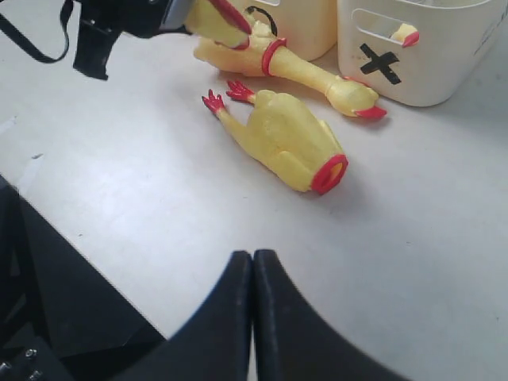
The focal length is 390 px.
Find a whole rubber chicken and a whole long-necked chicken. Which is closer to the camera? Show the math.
Whole rubber chicken: pixel (295, 144), depth ≈ 41.5 cm
Whole long-necked chicken: pixel (263, 55), depth ≈ 50.6 cm
Compare the depths: 41.5 < 50.6
Answer: whole rubber chicken
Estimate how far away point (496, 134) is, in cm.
45.0
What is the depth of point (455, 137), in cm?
45.5
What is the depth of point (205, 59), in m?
0.556
